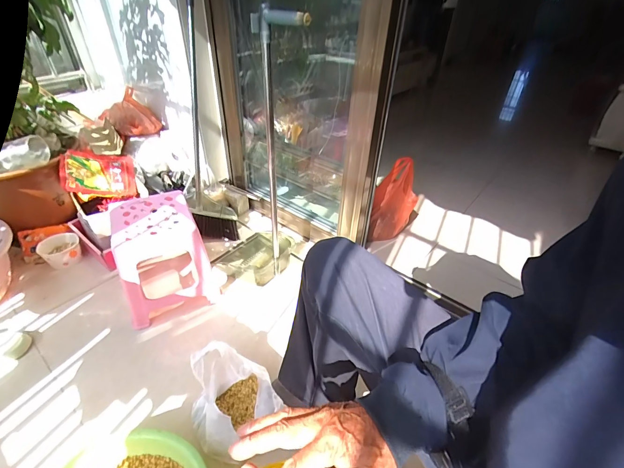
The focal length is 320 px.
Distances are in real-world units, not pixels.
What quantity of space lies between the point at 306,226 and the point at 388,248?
36.1 centimetres

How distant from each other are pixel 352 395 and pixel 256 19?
2.761ft

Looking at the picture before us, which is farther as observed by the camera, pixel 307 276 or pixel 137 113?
pixel 137 113

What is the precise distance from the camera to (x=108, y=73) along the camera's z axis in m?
1.549

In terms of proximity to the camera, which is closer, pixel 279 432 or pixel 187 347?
pixel 279 432

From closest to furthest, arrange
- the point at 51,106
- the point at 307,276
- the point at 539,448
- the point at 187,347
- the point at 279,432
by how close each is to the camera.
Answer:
1. the point at 539,448
2. the point at 279,432
3. the point at 307,276
4. the point at 187,347
5. the point at 51,106

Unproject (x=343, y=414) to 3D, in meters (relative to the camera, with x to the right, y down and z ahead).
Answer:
(0.032, 0.186, 0.332)

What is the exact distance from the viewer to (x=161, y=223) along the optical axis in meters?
0.926

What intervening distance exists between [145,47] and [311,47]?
1.301 meters

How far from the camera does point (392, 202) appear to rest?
1.246m

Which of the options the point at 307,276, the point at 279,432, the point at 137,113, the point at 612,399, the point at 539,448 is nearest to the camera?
the point at 612,399

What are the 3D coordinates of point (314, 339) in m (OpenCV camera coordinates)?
(0.004, 0.192, 0.590)

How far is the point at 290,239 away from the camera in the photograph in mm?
1214

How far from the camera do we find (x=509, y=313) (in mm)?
381

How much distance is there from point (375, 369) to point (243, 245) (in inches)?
35.51

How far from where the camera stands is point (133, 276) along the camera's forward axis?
892 mm

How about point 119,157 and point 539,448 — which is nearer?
point 539,448

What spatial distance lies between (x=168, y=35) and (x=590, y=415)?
4.648 feet

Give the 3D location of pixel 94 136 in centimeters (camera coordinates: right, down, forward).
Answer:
(-87.4, -39.2, 129.7)

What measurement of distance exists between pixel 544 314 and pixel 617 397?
6.32 inches

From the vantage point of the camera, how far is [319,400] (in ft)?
2.125

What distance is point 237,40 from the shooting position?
3.915 feet

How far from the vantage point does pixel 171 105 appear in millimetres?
1311
